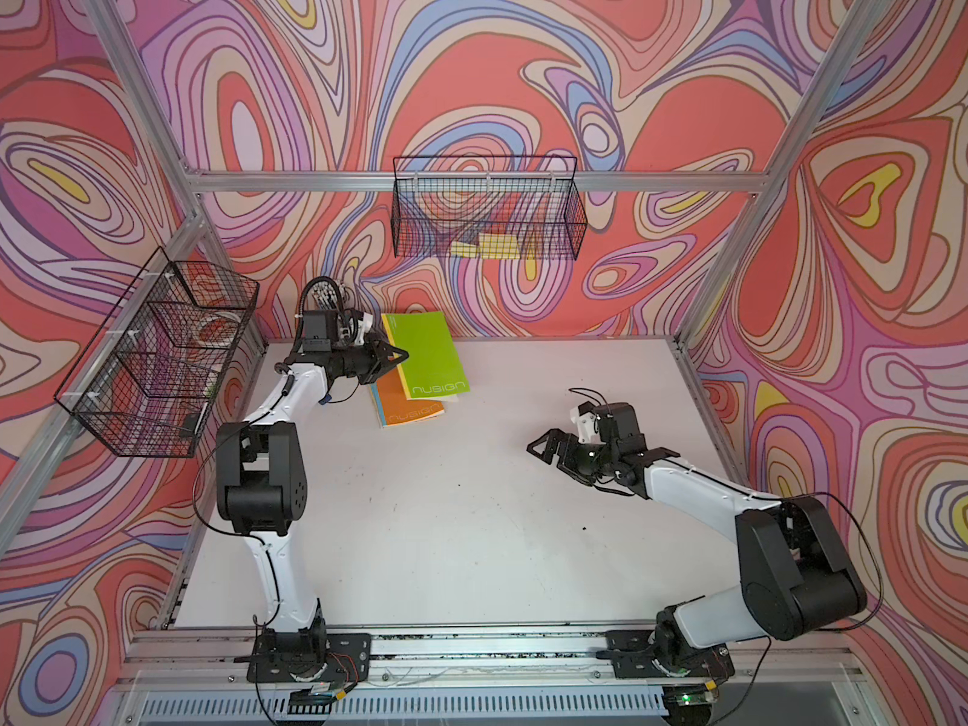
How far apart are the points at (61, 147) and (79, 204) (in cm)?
7.6
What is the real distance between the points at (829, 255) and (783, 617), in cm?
66.5
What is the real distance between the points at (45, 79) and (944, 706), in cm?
151.3
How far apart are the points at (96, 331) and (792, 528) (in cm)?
95.2
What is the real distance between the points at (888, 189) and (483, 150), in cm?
66.4
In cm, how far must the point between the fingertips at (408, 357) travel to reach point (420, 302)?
29.4
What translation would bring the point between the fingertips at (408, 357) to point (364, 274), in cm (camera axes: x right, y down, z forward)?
-12.5, -21.6, 17.5
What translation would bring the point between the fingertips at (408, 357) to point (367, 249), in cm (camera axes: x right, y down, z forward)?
-11.0, -26.5, 13.2
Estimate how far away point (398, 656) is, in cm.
76.0
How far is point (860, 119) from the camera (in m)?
0.72
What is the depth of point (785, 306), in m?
0.88
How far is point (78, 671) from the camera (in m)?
0.65
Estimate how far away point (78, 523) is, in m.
0.67
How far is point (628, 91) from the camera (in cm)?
81.5
